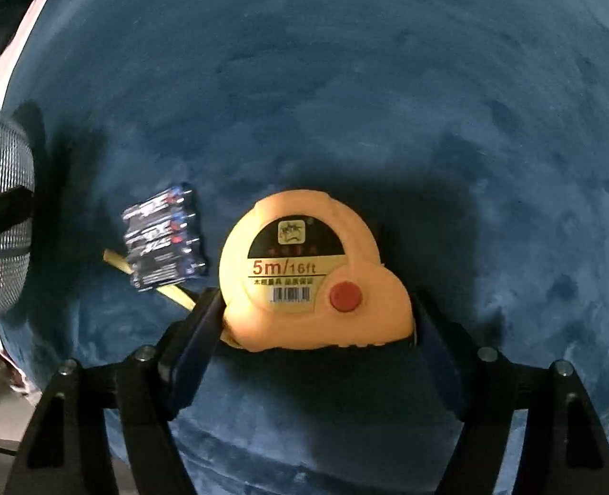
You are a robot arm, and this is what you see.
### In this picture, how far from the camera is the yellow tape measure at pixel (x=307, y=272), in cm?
Roughly 10.5 cm.

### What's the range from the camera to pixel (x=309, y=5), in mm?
The depth is 154 mm.

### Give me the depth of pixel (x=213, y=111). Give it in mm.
It's 170 mm away.

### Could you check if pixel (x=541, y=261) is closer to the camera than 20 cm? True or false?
true

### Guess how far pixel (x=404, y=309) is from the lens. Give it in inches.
Pixel (x=404, y=309) sits about 4.0 in away.

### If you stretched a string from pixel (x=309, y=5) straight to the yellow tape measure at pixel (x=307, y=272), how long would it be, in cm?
They're about 18.5 cm apart.

